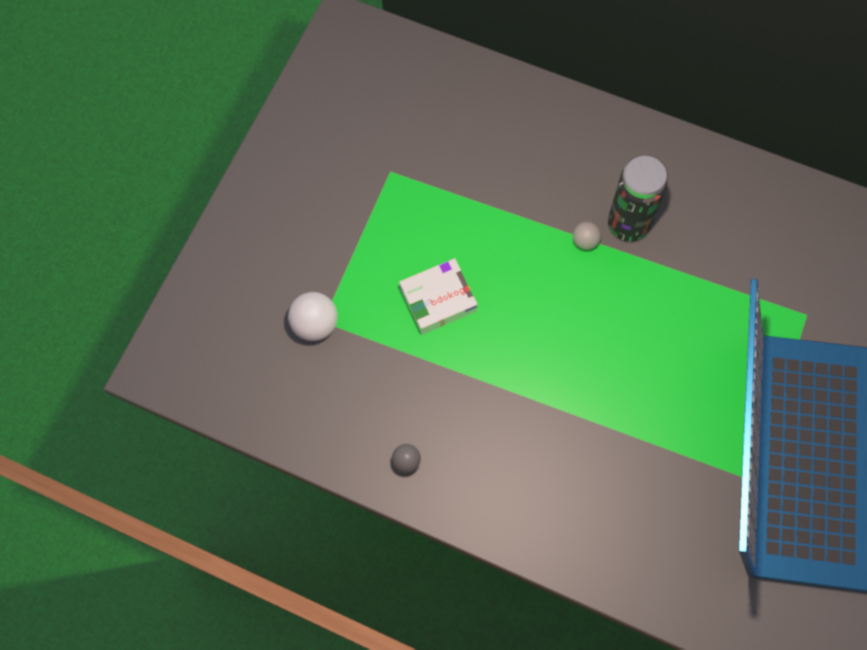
As the crow flies, the box located at <438, 296> to the surface at <6, 5> is 6 feet.
The distance from the camera to the box located at <438, 296> comes out to 5 feet.
Seen from the camera, the laptop located at <804, 460> lies at a depth of 5 feet.
The direct distance between the surface at <223, 46> and the laptop located at <804, 460> works out to 6 feet.
The camera is separated from the surface at <612, 220> by 5 feet.
Along the camera's viewing axis, the surface at <643, 93> is 6 feet out.
Of the pair the ball located at <586, 236> and the surface at <38, 111>, the one farther out is the surface at <38, 111>.
